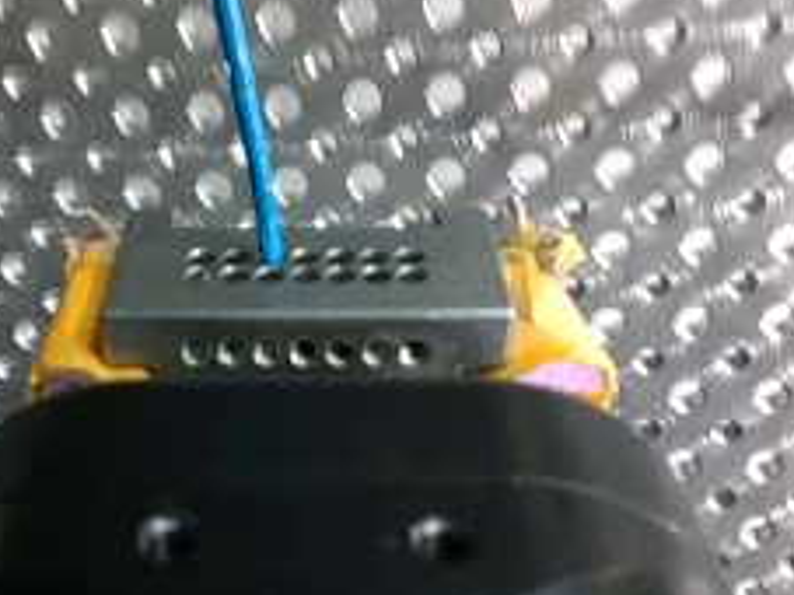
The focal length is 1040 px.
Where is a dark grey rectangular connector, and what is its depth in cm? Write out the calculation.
Location: (386, 302)
Opposite edges: (110, 293), (505, 293)
Size in pixels = 505 - 110 = 395 px
True size ~ 4.6 cm
Depth = focal length * true size / size in pixels = 1040 * 4.6 / 395 = 12.1 cm
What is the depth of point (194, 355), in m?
0.125
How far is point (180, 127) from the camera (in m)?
0.271
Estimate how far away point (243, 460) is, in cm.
8.5
